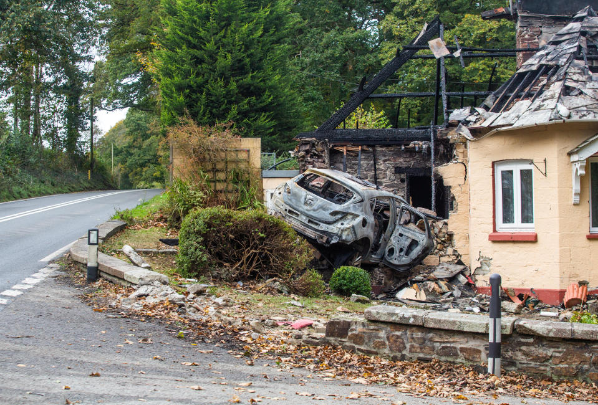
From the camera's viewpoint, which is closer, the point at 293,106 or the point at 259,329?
the point at 259,329

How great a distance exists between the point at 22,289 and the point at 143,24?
29.6m

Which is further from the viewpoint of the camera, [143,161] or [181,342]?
[143,161]

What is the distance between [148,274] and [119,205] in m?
13.2

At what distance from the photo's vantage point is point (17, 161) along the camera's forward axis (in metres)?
28.3

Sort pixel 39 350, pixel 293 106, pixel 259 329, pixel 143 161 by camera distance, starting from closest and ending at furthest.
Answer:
pixel 39 350 < pixel 259 329 < pixel 293 106 < pixel 143 161

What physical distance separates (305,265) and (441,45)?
8.34 meters

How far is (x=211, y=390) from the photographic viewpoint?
4.57 m

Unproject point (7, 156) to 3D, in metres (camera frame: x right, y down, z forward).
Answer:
(-14.59, -2.29, 27.44)

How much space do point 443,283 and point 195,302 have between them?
661cm

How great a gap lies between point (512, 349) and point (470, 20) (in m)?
26.5

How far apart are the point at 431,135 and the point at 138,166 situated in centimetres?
3971

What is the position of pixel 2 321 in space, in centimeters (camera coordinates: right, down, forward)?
(-341, 137, 632)

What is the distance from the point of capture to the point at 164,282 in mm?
8297

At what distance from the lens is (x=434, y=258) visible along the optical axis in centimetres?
1338

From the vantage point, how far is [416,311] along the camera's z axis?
6.17 meters

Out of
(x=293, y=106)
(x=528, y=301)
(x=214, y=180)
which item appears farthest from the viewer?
(x=293, y=106)

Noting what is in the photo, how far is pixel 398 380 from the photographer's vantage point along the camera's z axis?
5.52m

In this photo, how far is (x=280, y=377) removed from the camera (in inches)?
208

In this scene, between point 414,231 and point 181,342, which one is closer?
point 181,342

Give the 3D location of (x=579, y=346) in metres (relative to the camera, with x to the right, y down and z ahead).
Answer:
(2.75, 1.41, 5.38)

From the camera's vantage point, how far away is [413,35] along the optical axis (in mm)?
30250

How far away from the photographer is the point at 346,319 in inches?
257
